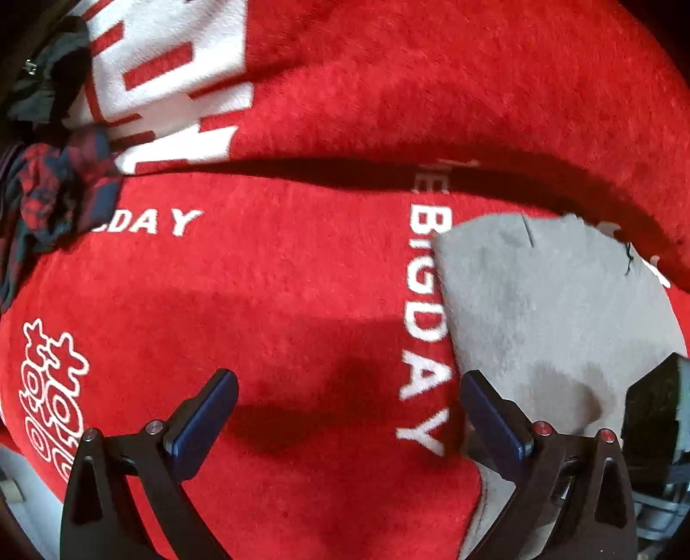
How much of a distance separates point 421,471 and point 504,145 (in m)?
0.234

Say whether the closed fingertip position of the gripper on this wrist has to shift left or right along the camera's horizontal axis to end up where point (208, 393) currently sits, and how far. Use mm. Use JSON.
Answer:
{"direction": "left", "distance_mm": 52}

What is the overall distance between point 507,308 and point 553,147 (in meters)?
0.129

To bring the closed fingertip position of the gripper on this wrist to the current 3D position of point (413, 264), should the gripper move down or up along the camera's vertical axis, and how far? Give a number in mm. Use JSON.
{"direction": "up", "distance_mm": 55}

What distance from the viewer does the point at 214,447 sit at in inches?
5.56

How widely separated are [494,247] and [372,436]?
0.165 meters

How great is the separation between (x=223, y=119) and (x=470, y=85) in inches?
7.53

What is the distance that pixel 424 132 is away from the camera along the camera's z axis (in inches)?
5.90

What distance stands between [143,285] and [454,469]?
265mm

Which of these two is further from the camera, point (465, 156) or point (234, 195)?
point (234, 195)

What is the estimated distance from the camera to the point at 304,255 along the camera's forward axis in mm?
199

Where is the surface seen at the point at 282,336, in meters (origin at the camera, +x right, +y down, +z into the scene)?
(-0.044, 0.031, 0.177)

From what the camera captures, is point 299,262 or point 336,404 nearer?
point 336,404

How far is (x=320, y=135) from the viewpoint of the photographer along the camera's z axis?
0.533ft

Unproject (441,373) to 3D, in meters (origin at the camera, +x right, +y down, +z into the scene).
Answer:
(0.065, 0.056, 0.168)

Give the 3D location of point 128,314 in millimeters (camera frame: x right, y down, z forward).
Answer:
(-169, 18, 154)

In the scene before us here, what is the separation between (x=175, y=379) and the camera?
5.85 inches

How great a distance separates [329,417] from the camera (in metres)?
0.163

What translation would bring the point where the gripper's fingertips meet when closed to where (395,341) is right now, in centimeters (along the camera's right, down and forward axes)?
(3.4, 0.0, 5.2)

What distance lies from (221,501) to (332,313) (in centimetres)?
16.7

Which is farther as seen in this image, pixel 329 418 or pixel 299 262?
pixel 299 262

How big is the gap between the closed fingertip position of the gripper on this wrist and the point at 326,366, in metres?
0.051

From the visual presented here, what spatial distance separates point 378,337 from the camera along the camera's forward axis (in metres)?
0.185

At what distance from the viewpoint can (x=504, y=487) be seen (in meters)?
0.121

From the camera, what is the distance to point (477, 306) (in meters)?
0.164
